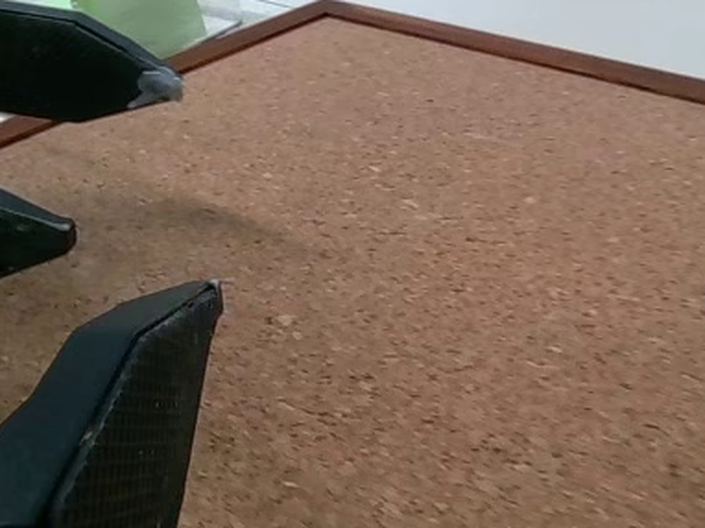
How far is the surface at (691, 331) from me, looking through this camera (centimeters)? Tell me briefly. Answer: Depth: 16.6 centimetres.
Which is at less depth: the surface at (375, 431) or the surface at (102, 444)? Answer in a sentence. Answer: That would be the surface at (102, 444).
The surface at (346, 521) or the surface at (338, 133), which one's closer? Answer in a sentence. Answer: The nearer one is the surface at (346, 521).
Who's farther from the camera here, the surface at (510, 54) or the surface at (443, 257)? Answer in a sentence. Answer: The surface at (510, 54) is the more distant one.
